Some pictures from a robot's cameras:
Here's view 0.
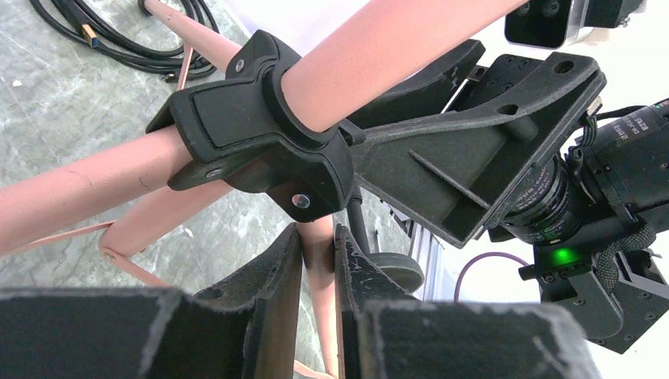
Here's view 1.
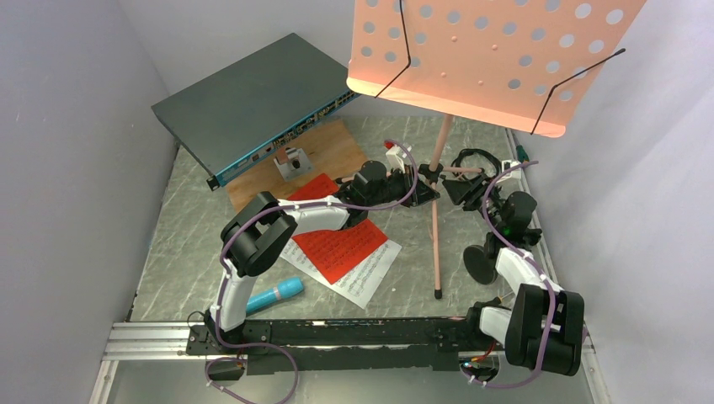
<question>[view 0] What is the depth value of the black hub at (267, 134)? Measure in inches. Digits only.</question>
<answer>3.4</answer>
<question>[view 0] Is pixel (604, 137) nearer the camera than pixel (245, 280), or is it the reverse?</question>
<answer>pixel (245, 280)</answer>
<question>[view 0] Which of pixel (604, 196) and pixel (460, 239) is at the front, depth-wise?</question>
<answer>pixel (460, 239)</answer>
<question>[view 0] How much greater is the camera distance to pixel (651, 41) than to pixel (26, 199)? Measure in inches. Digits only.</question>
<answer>11.6</answer>
